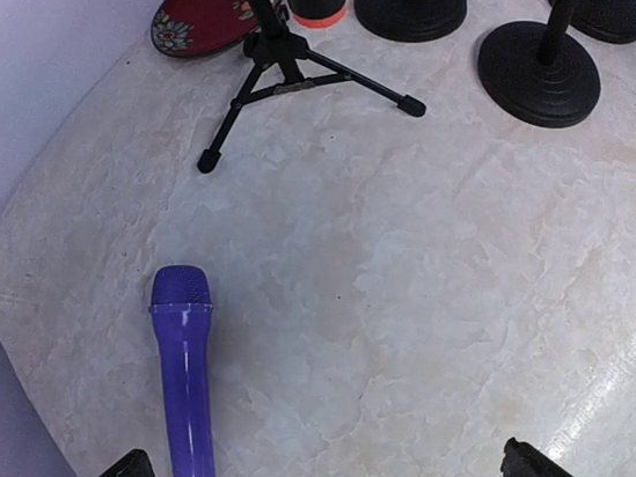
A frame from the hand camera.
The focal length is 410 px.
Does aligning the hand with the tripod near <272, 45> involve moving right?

No.

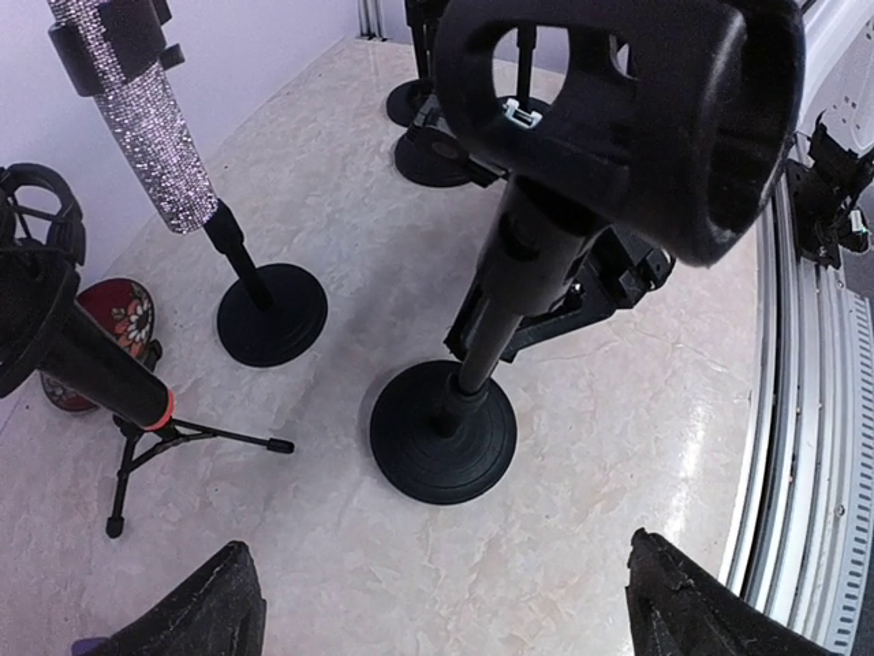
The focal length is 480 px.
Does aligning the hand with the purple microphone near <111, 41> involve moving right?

No.

